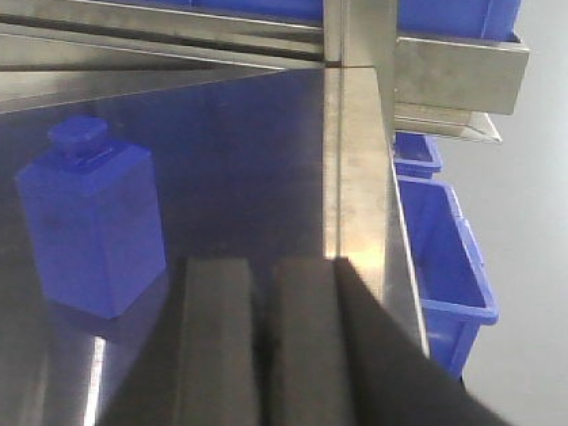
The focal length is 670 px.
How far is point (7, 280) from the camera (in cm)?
32.4
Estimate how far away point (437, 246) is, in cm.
126.0
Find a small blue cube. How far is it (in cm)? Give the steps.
Position in the image: (88, 194)
Edges: (71, 118), (119, 313)
Apparent size = √((119 − 71)² + (313 − 118)²) = 201 px
True size ≈ 9.2 cm
Distance = focal length × true size / apparent size = 670 × 9.2 / 201 = 30.7 cm
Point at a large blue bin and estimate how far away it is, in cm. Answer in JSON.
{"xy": [452, 327], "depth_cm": 97.7}
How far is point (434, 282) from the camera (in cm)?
122.4
